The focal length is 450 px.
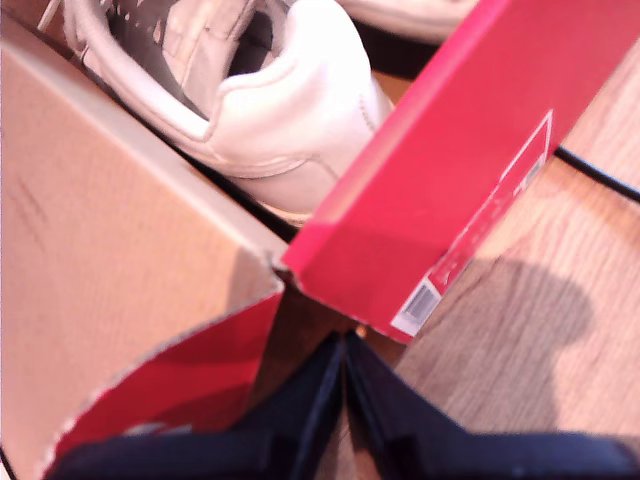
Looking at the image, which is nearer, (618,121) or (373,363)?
(373,363)

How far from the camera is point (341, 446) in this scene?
0.182 metres

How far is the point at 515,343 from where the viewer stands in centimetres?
17.4

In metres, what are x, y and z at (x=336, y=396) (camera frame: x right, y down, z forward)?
(0.001, 0.036, 0.110)

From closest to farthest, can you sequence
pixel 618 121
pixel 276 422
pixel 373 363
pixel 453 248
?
pixel 276 422
pixel 373 363
pixel 453 248
pixel 618 121

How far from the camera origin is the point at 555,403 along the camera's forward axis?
16.3 cm

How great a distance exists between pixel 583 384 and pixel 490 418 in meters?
0.035

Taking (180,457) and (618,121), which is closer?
(180,457)

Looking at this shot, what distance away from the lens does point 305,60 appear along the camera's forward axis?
11.8cm

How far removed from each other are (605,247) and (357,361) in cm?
12.1

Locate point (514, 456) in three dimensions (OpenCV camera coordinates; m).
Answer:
(0.022, 0.024, 0.053)

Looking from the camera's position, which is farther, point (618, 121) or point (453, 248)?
point (618, 121)

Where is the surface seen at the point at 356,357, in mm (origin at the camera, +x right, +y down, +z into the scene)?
(6, 27, 111)

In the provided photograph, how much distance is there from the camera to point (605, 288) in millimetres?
169

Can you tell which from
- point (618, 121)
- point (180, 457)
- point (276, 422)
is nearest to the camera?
point (180, 457)

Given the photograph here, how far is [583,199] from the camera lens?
18.2 centimetres

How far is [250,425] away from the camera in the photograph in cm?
8.2

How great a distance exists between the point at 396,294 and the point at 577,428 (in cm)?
8.8

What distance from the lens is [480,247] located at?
18.9cm

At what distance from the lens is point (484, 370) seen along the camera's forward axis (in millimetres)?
174

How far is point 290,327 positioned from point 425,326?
6.2 cm

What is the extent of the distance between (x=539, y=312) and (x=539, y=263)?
20 millimetres
